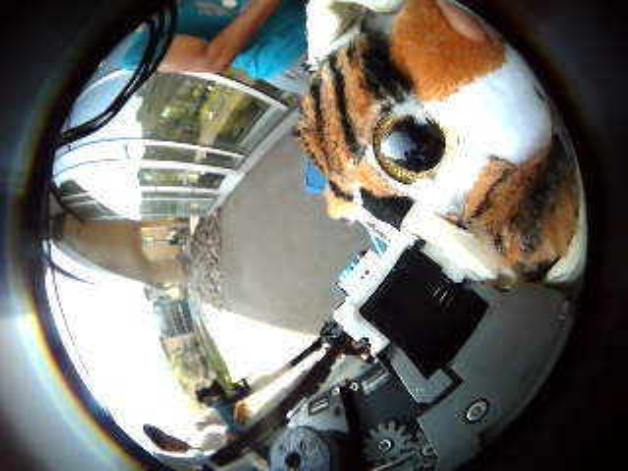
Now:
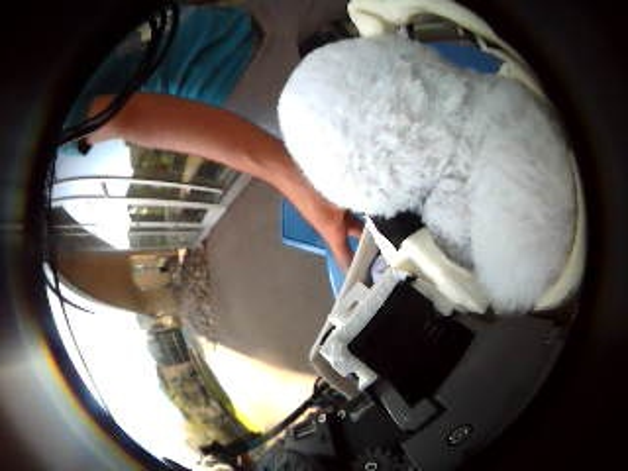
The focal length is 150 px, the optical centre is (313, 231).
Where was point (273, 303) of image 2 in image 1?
[285, 264]
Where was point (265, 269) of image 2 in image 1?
[281, 232]
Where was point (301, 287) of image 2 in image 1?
[314, 247]
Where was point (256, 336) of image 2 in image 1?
[264, 299]
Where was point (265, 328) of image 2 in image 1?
[275, 290]
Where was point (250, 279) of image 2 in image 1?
[264, 242]
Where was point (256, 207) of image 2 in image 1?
[275, 173]
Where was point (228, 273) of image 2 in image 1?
[242, 239]
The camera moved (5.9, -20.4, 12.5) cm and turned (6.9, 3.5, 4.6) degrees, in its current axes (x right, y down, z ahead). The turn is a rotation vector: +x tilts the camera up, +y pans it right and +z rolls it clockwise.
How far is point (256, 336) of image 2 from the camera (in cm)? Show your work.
Match in image 1: (264, 299)
Lens distortion: too large to triangulate
Estimated depth ≈ 207.1 cm
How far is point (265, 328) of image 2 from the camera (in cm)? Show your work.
Match in image 1: (275, 290)
Lens distortion: too large to triangulate
Estimated depth ≈ 189.0 cm
